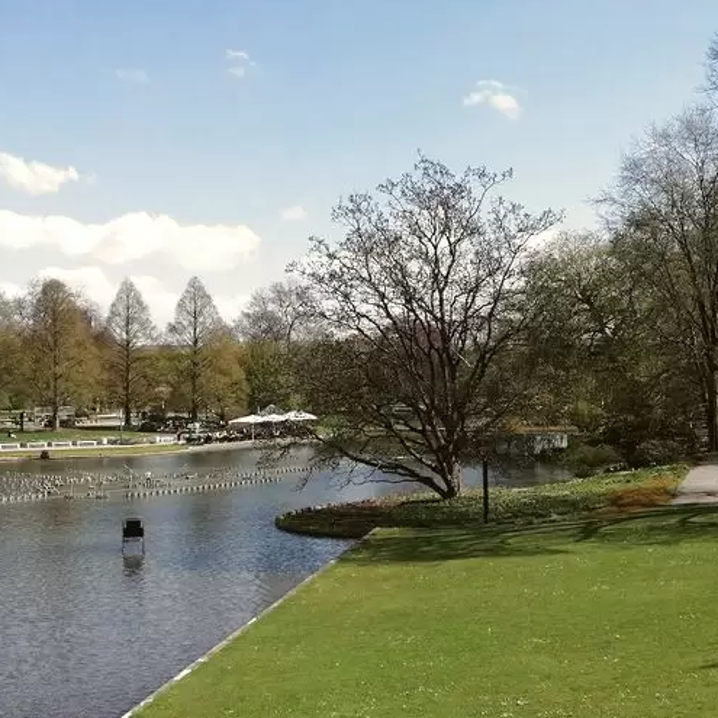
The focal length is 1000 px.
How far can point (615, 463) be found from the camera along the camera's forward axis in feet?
188

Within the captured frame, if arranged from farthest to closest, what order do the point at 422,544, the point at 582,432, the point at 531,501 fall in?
1. the point at 582,432
2. the point at 531,501
3. the point at 422,544

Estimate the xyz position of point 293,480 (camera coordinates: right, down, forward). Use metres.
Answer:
(-4.15, 7.75, 62.87)

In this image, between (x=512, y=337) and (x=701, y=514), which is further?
(x=512, y=337)

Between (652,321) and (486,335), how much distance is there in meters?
18.7

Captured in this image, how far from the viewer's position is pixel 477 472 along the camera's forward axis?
68.0m

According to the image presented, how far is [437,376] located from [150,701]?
2807cm

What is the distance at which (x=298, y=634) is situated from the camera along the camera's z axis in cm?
1965

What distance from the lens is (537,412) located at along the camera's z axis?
139 feet

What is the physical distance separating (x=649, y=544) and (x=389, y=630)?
10.3 m

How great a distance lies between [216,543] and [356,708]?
2428 cm

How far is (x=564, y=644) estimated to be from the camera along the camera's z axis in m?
16.5

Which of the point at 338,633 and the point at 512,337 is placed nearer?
the point at 338,633

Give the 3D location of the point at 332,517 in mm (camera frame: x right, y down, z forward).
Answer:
(-1100, 6612, 41429)

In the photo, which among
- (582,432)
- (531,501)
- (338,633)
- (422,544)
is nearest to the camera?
(338,633)

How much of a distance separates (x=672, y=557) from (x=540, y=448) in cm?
4978

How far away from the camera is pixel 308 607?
2240cm

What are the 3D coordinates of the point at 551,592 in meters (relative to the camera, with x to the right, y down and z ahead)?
(4.06, 4.94, 21.17)

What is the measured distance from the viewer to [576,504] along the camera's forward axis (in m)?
36.0

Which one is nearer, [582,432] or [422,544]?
[422,544]

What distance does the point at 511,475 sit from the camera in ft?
200

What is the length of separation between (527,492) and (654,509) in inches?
296

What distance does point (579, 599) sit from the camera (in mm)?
20142
